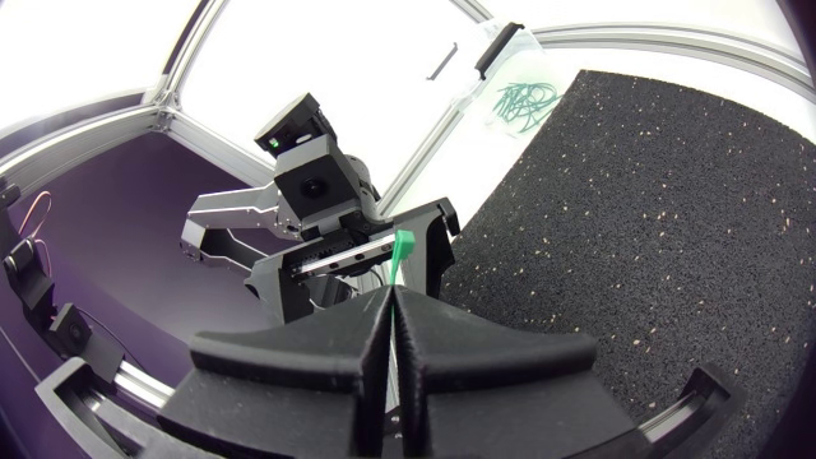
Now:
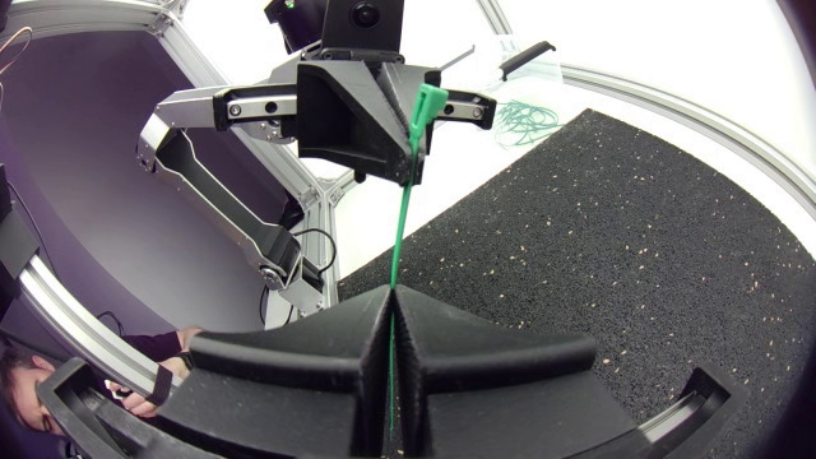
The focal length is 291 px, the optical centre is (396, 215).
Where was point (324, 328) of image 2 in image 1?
on the gripper
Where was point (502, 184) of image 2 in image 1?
[518, 177]
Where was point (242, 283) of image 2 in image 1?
hidden
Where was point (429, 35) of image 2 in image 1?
[412, 46]
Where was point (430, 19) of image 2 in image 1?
[407, 31]
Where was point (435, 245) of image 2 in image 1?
[469, 254]
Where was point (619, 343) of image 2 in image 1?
[647, 321]
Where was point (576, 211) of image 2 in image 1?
[590, 188]
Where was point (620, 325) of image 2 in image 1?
[647, 302]
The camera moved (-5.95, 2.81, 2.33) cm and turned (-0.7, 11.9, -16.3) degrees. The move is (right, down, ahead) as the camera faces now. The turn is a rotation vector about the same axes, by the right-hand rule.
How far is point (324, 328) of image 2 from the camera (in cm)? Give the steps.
In image 1: it moves with the camera, so can't triangulate
Depth ≈ 5.7 cm
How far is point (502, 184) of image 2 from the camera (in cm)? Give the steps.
In image 1: (518, 177)
Lens distortion: too large to triangulate
Depth ≈ 45.1 cm
